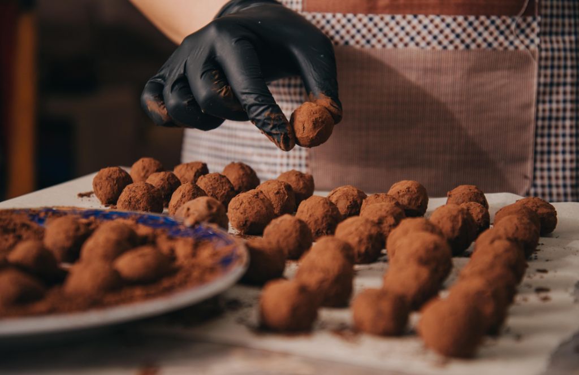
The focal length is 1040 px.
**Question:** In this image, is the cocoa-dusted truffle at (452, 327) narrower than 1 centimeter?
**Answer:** No

